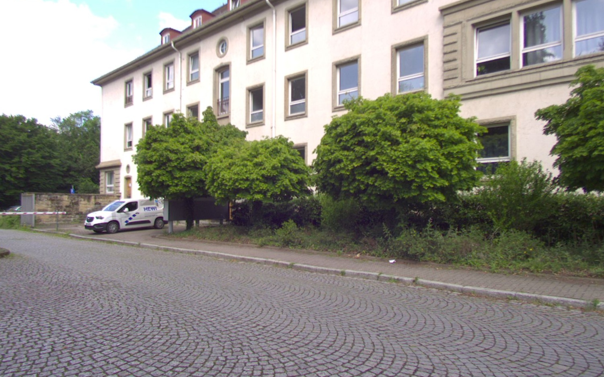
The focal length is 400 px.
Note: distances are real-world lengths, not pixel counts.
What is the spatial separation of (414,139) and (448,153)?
86cm

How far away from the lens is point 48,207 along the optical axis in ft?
91.9

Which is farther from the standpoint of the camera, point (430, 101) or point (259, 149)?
point (259, 149)

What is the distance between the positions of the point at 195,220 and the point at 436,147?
13.2 meters

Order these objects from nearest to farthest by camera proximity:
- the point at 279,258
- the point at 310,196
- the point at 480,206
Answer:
the point at 279,258, the point at 480,206, the point at 310,196

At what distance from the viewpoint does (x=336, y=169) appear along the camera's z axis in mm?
10868

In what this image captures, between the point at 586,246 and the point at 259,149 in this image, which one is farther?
the point at 259,149

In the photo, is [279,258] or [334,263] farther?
[279,258]

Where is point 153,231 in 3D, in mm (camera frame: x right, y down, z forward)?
(-8602, 2387, 22601)

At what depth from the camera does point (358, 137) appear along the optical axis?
10.8m

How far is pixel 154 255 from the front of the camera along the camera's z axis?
42.3 feet

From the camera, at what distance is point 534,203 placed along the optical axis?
405 inches

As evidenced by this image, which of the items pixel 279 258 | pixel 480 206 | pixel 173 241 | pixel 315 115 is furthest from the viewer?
pixel 315 115

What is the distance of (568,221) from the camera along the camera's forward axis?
1145 centimetres

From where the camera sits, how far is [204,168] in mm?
15228

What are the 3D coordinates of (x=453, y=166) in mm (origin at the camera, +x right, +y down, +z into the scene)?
(3550, -514, 9679)

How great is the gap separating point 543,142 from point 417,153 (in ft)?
20.3

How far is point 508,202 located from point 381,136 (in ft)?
12.3

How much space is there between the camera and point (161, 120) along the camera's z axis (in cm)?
2831

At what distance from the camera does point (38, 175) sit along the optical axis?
6669cm

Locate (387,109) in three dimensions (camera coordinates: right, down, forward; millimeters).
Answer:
(2211, -2026, 10690)

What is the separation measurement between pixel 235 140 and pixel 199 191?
297cm

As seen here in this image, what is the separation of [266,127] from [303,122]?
8.23 ft
